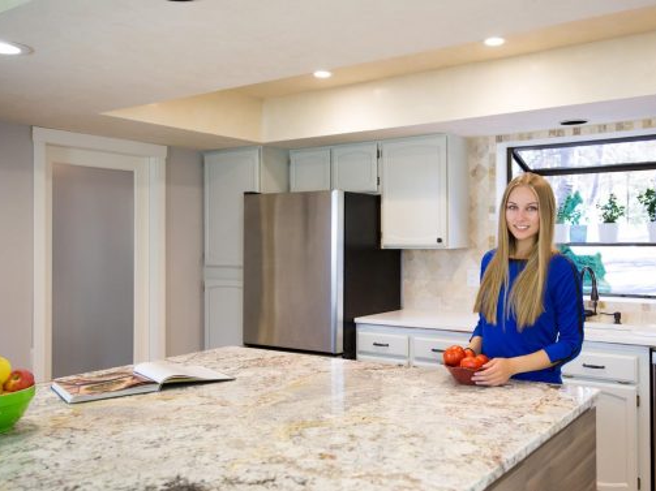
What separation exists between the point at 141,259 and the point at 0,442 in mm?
3000

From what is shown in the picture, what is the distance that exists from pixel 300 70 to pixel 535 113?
1.43 meters

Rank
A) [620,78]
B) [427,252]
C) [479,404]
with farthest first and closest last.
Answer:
1. [427,252]
2. [620,78]
3. [479,404]

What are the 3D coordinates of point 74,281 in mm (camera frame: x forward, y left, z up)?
(3962, 1592, -230)

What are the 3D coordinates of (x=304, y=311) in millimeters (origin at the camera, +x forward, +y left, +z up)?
(3988, 148, -418)

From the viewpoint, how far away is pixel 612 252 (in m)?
3.90

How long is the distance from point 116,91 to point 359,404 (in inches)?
73.0

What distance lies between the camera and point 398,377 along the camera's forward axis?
6.99 ft

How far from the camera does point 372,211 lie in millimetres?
4112

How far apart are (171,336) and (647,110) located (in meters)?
3.29

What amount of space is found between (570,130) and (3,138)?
10.7 ft

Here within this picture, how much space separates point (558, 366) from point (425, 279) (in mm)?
2262

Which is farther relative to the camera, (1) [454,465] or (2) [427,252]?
(2) [427,252]

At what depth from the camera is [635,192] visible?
151 inches

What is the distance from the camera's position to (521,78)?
3290 millimetres

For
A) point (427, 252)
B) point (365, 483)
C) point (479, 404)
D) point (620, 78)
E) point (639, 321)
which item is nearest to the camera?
point (365, 483)

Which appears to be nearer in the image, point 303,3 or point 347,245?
point 303,3

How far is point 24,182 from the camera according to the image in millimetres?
3605

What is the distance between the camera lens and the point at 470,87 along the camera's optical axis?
3.45 metres

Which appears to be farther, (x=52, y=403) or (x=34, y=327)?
(x=34, y=327)

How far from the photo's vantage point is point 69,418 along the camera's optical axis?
1639 mm

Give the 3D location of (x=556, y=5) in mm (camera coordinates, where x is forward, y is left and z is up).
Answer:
(1829, -653, 687)

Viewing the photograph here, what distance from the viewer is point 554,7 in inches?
72.4
